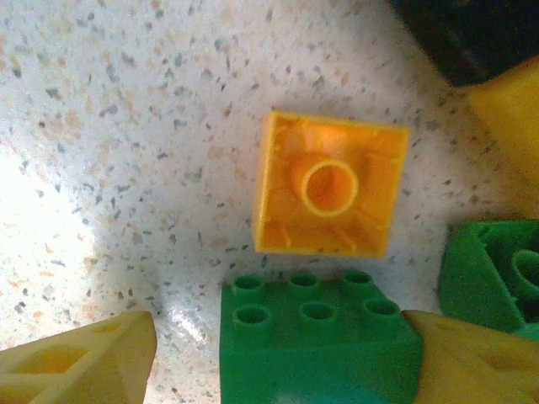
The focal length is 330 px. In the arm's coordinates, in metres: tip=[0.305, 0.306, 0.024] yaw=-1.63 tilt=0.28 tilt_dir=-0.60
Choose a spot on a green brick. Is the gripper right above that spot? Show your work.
Green brick: pixel (320, 350)
Going straight down, the gripper lands at: (275, 327)
Offset right in the picture ≈ 0.008 m
Offset up in the picture ≈ 0.005 m (measured parallel to the ground, though from here the point appears below the landing spot)
Picture right, in the arm's axes = (cos(yaw), sin(yaw)) = (cos(-1.63), sin(-1.63)) = (-0.059, -0.998)
Picture up, in the arm's axes = (-sin(yaw), cos(yaw)) = (0.998, -0.059)
Move = offset right × picture right + offset up × picture up = 0.008 × (-0.059, -0.998) + 0.005 × (0.998, -0.059) = (0.005, -0.008) m
Goal = tip + move = (0.305, 0.306) + (0.005, -0.008) = (0.310, 0.298) m
Distance to move = √(0.005² + (-0.008)²) = 0.009 m
Lined up (within 0.02 m)? 0.009 < 0.02, so yes
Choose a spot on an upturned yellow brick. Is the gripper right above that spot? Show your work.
Upturned yellow brick: pixel (330, 185)
Going straight down, the gripper lands at: (275, 327)
Offset right in the picture ≈ 0.014 m
Offset up in the picture ≈ 0.041 m
Picture right, in the arm's axes = (cos(yaw), sin(yaw)) = (cos(-1.63), sin(-1.63)) = (-0.059, -0.998)
Picture up, in the arm's axes = (-sin(yaw), cos(yaw)) = (0.998, -0.059)
Move = offset right × picture right + offset up × picture up = 0.014 × (-0.059, -0.998) + 0.041 × (0.998, -0.059) = (0.040, -0.016) m
Goal = tip + move = (0.305, 0.306) + (0.040, -0.016) = (0.345, 0.290) m
Distance to move = √(0.040² + (-0.016)²) = 0.043 m
Lined up (within 0.02 m)? 0.043 ≥ 0.02, so no
